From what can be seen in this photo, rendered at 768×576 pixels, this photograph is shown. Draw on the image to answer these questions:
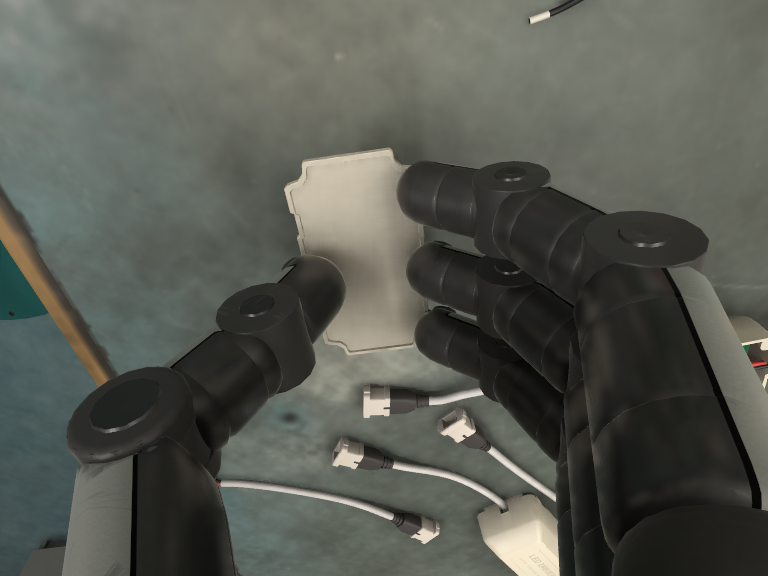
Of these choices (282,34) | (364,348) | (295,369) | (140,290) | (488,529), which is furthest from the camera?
(488,529)

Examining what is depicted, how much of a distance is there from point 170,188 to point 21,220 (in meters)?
0.053

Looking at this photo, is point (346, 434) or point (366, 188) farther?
point (346, 434)

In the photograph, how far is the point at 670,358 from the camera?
0.175 feet

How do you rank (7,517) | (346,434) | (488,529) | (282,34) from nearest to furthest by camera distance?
(282,34)
(346,434)
(488,529)
(7,517)

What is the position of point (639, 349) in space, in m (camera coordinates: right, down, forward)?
(0.030, 0.007, 0.056)

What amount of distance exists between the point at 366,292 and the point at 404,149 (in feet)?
0.159

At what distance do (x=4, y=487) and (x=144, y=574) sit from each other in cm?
185.5

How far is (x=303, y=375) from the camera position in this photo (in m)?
0.117

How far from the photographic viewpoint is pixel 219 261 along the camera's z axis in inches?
6.95

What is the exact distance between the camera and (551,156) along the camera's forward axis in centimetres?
16.0

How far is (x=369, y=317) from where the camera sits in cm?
15.2

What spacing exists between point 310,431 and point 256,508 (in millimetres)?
70

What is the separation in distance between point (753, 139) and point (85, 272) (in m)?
0.235

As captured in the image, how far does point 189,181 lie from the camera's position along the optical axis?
159 mm

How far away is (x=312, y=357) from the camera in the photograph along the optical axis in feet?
0.395

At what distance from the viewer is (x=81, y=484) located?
3.08 inches

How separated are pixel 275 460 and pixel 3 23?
0.651 ft

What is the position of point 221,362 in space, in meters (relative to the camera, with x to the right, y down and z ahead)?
(-0.033, 0.015, 0.099)

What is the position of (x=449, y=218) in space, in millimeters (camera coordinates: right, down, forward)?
(15, -16, 109)

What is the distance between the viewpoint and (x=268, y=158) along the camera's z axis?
0.156 metres

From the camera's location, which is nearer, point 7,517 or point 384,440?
point 384,440
